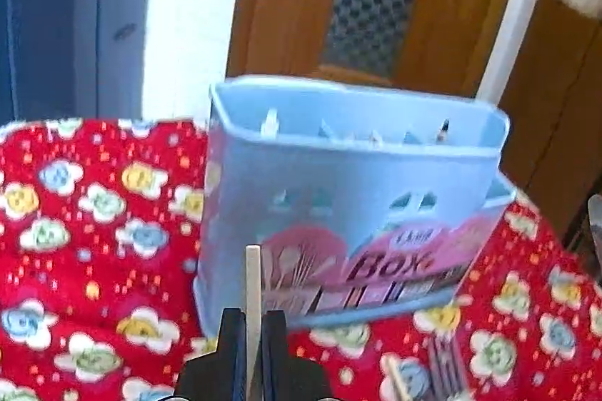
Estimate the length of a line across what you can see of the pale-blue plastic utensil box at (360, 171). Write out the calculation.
Real span ≈ 14.4 cm
Edge pixels: (348, 324), (368, 87)
Apparent span = √((368 − 348)² + (324 − 87)²) = 238 px
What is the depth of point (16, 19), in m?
0.628
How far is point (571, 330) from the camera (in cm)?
28.0
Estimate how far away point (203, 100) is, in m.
1.527
